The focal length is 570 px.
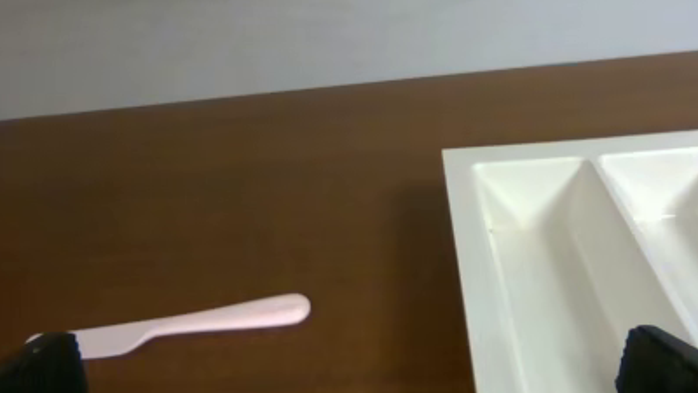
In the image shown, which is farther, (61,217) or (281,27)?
(281,27)

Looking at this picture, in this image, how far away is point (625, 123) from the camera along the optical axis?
0.47 metres

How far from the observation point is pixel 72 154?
1.799ft

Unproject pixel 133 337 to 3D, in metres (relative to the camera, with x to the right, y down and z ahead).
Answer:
(-0.125, 0.081, 0.335)

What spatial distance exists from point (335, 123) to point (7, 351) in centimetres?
31.4

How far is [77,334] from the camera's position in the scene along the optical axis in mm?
343

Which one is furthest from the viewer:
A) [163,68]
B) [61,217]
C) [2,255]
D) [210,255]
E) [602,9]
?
[163,68]

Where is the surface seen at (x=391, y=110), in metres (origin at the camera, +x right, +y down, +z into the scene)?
(0.041, -0.082, 0.539)

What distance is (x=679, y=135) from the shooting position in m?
0.35

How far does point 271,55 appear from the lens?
0.59 m

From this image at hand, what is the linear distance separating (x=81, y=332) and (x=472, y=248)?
0.23m

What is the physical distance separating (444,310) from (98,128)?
0.44 m

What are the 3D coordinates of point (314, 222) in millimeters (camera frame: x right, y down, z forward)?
(-24, 18, 408)

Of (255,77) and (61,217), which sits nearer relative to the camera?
(61,217)

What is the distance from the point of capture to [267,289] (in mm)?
357

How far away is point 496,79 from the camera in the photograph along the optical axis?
0.57 m

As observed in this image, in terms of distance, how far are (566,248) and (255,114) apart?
0.34 meters

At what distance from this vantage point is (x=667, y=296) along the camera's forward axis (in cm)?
25.3

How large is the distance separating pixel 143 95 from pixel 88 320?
1.076 ft

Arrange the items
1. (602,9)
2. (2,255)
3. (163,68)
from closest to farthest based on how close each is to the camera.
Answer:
1. (2,255)
2. (602,9)
3. (163,68)

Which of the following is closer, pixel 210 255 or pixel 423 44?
pixel 210 255

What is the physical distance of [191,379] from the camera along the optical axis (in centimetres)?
30.7
